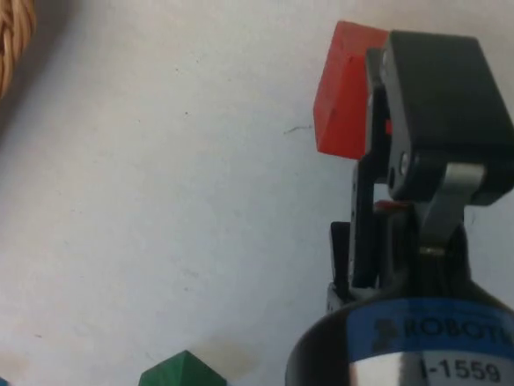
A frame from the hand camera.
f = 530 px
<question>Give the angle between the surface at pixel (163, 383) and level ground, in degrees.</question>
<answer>approximately 88°</answer>
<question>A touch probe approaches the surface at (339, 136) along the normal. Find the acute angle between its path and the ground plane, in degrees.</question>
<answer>approximately 83°</answer>
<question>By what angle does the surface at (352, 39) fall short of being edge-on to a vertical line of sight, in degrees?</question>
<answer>approximately 1°</answer>
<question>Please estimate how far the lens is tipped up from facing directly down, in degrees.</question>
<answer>approximately 34°</answer>
